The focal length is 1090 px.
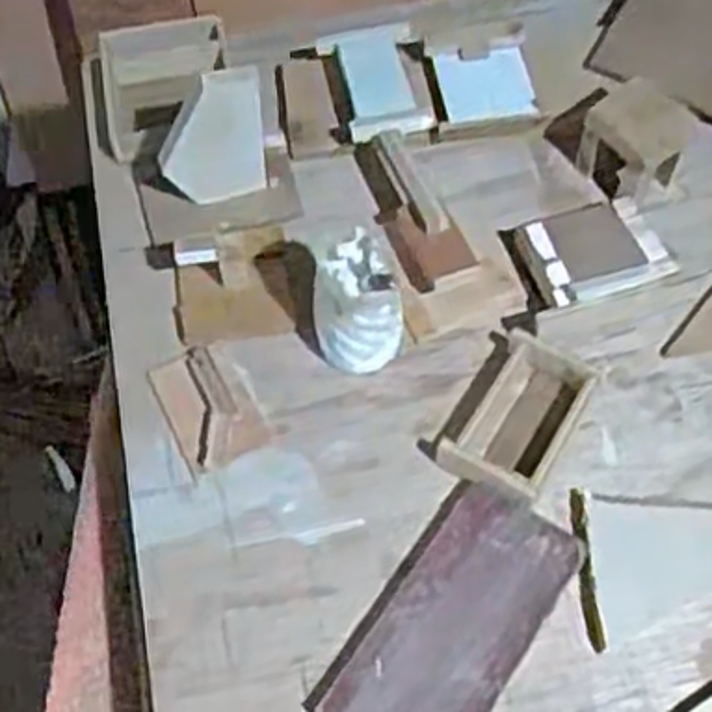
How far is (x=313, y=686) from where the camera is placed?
2.363 feet

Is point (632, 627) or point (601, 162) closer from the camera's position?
point (632, 627)

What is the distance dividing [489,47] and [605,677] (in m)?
0.543

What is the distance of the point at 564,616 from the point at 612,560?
0.053m

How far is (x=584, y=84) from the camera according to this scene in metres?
0.984

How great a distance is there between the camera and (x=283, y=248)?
897mm

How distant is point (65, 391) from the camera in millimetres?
1771

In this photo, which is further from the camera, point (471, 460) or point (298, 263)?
point (298, 263)

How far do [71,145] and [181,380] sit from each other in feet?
3.653

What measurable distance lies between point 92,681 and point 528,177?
1.765 ft

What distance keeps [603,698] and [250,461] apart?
0.964 ft

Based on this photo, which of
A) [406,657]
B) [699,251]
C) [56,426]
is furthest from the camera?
[56,426]

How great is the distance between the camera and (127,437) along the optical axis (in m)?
0.841

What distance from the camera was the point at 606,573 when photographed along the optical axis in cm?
75.0

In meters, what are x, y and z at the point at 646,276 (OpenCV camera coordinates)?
(0.225, -0.062, 0.839)

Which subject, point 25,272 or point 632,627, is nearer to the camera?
point 632,627

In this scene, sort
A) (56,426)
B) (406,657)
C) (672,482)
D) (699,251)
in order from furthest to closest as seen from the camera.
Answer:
(56,426) > (699,251) > (672,482) > (406,657)

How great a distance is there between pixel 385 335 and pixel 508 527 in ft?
0.534

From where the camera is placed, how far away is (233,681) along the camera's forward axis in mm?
723

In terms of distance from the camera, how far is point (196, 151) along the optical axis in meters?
0.885

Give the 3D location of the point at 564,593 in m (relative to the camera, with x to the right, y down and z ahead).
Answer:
(0.140, 0.160, 0.741)

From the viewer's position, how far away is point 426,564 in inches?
29.29

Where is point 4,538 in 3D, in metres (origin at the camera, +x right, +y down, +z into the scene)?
(-0.527, 0.272, 1.649)
